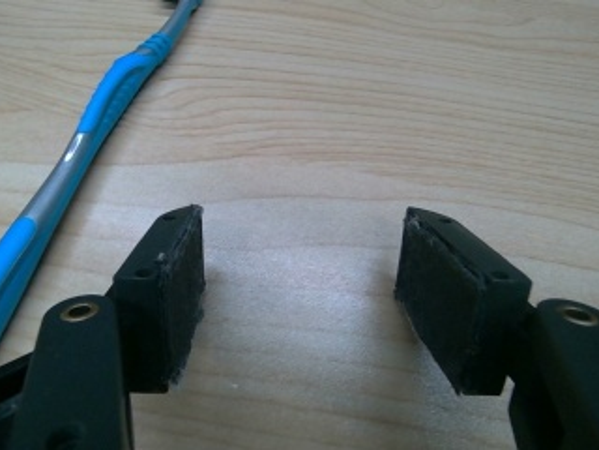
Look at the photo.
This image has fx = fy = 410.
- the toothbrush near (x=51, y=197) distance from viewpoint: 0.106 m
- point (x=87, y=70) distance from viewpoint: 0.143 m
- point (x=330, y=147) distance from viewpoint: 0.133 m
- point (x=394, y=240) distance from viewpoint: 0.118 m
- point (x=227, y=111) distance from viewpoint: 0.138 m
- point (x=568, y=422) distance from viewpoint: 0.053 m
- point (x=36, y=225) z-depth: 0.100 m
